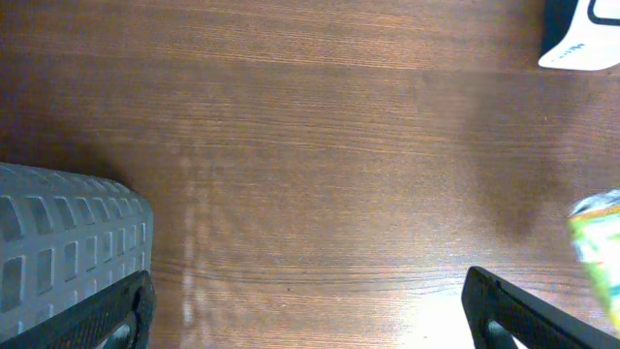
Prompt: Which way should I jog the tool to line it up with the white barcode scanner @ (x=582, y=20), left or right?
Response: right

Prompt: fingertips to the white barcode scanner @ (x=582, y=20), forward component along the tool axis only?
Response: 29.1cm

